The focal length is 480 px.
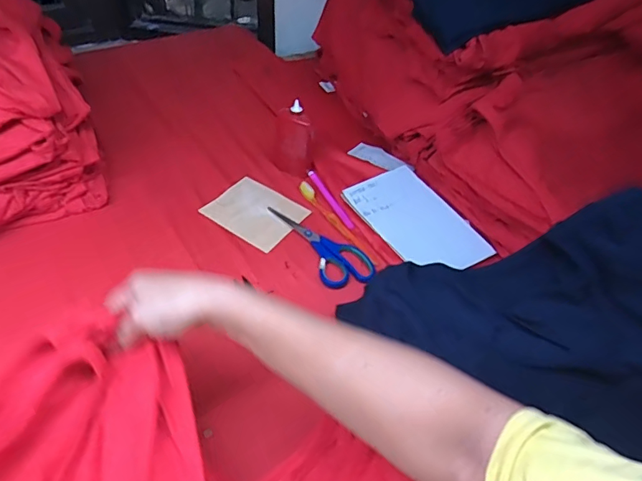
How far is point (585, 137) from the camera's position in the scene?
0.91m

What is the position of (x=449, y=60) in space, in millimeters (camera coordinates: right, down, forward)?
(182, -254, 696)

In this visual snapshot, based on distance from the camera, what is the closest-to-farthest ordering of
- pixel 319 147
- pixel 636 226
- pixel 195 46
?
pixel 636 226 → pixel 319 147 → pixel 195 46

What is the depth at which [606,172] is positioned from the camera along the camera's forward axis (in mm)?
927

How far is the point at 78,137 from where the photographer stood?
0.64 meters

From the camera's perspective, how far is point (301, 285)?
0.62 meters

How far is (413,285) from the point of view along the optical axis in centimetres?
51.4

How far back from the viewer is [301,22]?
1118 mm

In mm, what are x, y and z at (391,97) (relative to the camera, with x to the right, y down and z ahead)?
(111, -224, 767)

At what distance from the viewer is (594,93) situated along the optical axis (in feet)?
2.79

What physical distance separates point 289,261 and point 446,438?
0.37 m

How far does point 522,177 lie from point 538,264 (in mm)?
164

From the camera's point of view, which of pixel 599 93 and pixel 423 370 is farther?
pixel 599 93

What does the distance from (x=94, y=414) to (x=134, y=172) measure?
17.39 inches

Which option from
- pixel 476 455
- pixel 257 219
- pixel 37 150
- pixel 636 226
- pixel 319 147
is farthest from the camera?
pixel 319 147

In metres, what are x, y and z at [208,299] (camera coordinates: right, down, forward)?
(-0.087, 0.046, 0.365)

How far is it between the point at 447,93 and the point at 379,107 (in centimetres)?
10.7

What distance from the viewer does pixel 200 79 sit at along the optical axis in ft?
3.30

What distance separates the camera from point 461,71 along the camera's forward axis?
2.271 feet

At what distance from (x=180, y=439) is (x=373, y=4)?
708 mm

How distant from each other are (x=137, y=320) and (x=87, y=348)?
0.152 ft

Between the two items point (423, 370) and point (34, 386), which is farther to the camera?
point (34, 386)

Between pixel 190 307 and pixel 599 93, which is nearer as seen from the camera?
pixel 190 307
